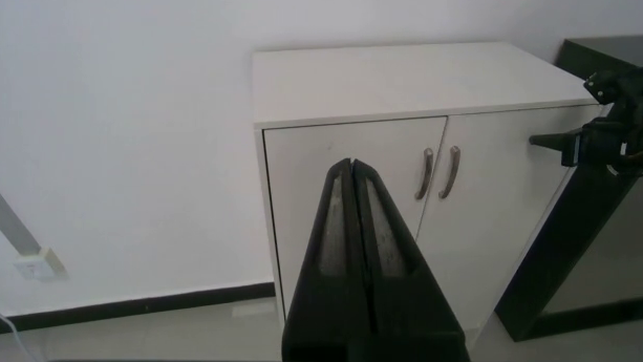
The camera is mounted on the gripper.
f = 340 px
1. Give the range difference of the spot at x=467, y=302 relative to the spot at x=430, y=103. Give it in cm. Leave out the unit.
33.7
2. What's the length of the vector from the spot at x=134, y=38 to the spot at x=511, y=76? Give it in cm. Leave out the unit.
64.4
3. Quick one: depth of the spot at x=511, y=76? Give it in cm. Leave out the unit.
54.9
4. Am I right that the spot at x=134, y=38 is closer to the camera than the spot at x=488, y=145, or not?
No.
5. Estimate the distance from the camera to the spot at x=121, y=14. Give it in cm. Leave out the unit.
57.7
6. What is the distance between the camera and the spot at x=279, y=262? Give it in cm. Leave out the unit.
56.0
